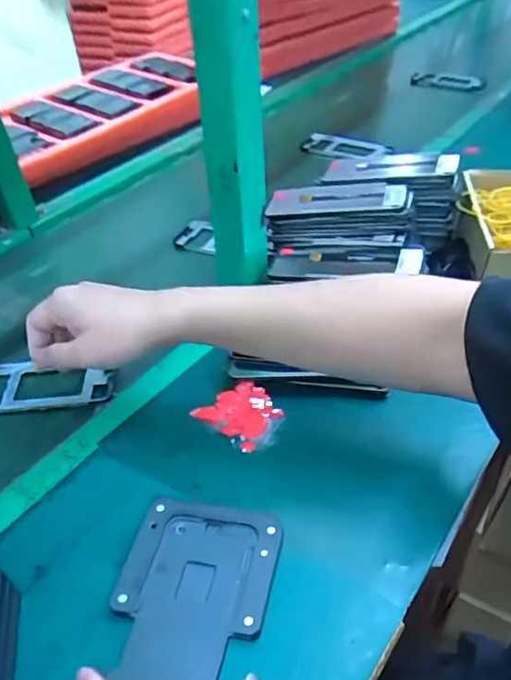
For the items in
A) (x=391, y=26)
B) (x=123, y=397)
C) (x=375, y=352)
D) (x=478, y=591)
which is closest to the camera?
(x=375, y=352)

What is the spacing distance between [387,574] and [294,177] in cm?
76.7

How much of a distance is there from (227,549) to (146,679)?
11.3 centimetres

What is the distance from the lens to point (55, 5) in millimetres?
2486

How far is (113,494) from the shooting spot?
1.479 feet

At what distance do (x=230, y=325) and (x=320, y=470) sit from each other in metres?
0.153

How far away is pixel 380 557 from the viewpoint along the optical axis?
383 mm

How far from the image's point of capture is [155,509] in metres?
0.414

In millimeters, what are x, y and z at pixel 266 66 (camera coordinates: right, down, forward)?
(33, -534, 1394)

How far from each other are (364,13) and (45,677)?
169.2cm

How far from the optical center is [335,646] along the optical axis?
32.2cm

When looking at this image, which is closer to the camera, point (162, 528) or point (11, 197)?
point (162, 528)

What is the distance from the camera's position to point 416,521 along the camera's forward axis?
422 millimetres

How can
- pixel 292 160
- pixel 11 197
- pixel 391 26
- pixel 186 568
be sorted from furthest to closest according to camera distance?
pixel 391 26 → pixel 292 160 → pixel 11 197 → pixel 186 568

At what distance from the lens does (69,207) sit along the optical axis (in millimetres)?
915

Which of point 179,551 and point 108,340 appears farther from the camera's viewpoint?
point 108,340

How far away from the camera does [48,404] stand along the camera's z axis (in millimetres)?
556

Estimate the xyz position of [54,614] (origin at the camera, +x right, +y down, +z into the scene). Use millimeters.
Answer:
(-147, 204, 350)

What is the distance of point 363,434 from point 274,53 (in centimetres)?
115.3

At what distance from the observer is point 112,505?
17.33 inches

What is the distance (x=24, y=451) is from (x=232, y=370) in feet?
0.711

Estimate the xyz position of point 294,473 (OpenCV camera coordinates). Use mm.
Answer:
(36, 131, 466)

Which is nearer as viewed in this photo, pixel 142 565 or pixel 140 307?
pixel 142 565
